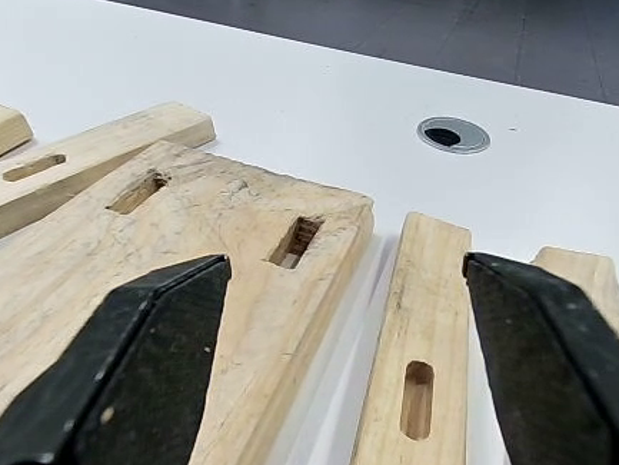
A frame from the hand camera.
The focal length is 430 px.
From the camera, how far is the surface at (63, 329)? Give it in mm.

It's roughly 165 mm from the lens.

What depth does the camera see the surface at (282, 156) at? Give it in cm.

It's roughly 31.0 cm from the lens.

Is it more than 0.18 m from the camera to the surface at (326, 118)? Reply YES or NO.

YES

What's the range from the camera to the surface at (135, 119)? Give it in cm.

Somewhere near 30.3 cm.

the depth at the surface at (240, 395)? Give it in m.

It's about 0.145 m away.

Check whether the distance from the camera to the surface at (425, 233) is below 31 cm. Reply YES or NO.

YES

